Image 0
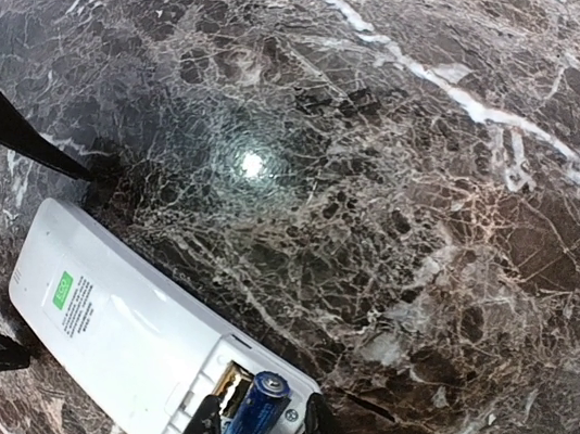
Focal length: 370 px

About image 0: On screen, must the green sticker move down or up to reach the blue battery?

Down.

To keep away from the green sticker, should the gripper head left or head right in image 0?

Right.

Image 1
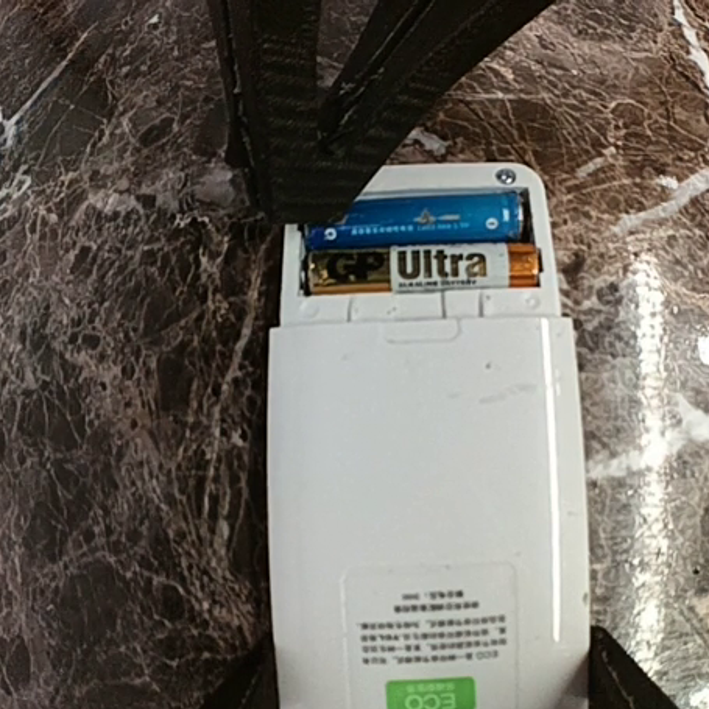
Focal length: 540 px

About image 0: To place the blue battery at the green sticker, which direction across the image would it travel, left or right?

Left.

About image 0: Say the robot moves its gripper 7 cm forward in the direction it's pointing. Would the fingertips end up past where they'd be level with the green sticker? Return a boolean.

True

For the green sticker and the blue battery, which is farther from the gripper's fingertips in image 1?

The blue battery.

